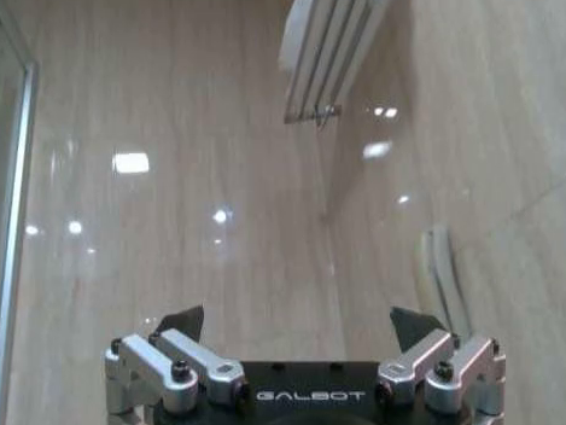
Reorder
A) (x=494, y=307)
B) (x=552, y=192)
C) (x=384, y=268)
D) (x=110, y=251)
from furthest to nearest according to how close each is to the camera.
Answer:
(x=110, y=251)
(x=384, y=268)
(x=494, y=307)
(x=552, y=192)

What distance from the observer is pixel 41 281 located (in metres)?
1.242

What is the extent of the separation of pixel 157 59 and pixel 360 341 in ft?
3.445

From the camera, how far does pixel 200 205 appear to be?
1386 mm

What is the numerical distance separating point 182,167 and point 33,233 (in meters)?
0.507

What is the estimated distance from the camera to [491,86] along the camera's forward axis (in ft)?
2.090

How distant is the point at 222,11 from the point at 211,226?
670mm

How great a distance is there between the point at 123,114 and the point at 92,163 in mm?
173

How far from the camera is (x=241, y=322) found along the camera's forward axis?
1321 millimetres

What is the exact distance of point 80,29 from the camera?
1428 mm

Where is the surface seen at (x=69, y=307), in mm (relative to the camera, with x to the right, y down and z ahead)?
(-676, 224, 1239)

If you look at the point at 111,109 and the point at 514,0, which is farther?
the point at 111,109

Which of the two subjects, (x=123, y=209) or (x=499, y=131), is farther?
(x=123, y=209)

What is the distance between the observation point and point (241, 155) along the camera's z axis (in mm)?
1448

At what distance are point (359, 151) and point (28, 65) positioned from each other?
114.0 centimetres

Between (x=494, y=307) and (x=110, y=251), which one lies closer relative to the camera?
(x=494, y=307)

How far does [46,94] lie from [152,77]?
367 mm

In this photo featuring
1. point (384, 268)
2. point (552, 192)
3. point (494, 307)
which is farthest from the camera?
point (384, 268)

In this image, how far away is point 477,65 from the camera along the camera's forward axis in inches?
26.17

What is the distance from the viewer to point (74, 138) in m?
1.347

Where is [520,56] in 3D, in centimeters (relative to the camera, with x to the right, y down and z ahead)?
(35.6, -17.6, 57.8)

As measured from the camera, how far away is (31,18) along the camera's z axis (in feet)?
4.592

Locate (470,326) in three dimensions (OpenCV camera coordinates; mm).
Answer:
(338, 153, 713)
